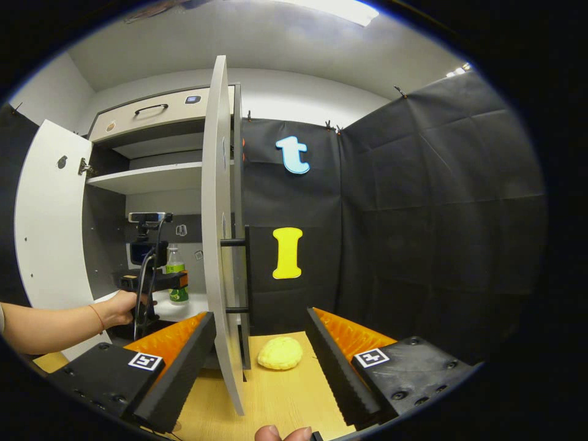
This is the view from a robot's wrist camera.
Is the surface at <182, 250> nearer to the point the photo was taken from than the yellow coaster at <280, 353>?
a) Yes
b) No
b
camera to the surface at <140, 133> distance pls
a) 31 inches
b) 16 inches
b
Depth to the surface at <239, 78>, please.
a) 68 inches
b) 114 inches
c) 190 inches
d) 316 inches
a
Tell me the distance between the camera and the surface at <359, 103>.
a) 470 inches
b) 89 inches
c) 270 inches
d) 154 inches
b
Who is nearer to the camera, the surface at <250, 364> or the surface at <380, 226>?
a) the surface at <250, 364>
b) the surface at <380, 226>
a
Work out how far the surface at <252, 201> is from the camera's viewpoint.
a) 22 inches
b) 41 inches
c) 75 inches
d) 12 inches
b
